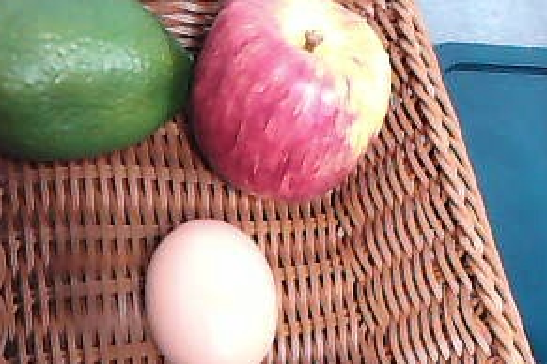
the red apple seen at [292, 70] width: 2.6 inches.
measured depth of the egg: 10.9 inches.
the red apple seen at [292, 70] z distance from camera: 11.3 inches.
